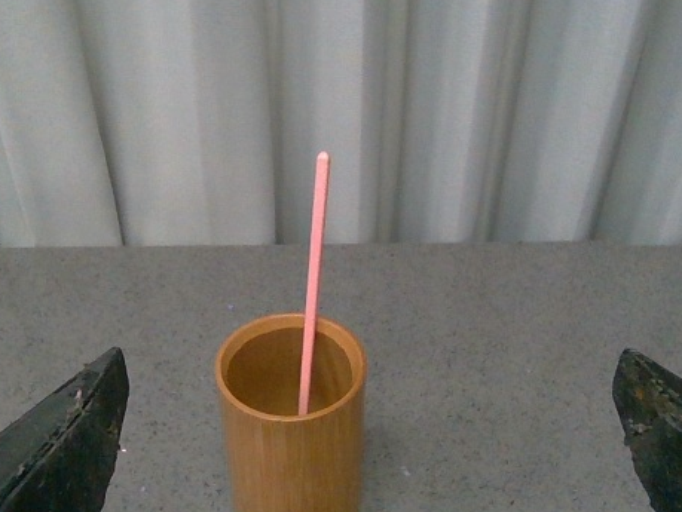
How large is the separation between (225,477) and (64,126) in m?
0.370

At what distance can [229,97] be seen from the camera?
1.836 feet

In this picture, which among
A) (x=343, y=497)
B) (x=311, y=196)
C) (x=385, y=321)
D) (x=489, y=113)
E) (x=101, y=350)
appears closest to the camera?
(x=343, y=497)

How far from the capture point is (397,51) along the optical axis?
0.600 metres

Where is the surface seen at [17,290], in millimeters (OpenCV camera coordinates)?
(-322, 34, 572)

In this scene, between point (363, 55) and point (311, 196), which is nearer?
point (363, 55)

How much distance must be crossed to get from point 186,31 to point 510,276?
15.60 inches

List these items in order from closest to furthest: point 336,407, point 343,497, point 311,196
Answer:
1. point 336,407
2. point 343,497
3. point 311,196

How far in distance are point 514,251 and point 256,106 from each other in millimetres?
319

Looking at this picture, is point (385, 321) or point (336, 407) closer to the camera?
point (336, 407)

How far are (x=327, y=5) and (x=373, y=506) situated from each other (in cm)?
42.1

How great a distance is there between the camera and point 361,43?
0.547 metres

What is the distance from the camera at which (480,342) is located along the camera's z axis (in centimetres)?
52.9

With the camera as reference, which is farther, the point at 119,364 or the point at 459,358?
the point at 459,358

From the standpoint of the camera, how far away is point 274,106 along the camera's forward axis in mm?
605

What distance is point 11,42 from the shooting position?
50.5 centimetres

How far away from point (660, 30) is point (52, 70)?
596 mm

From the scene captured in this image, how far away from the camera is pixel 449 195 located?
65.3cm

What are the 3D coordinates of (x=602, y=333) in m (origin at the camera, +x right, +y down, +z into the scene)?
(0.235, 0.069, 0.546)

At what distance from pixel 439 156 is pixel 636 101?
22.1cm

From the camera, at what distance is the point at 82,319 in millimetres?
539

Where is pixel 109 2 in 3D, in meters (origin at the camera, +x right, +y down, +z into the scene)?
(-0.217, -0.238, 0.532)

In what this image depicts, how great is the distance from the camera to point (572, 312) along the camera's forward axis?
0.569m
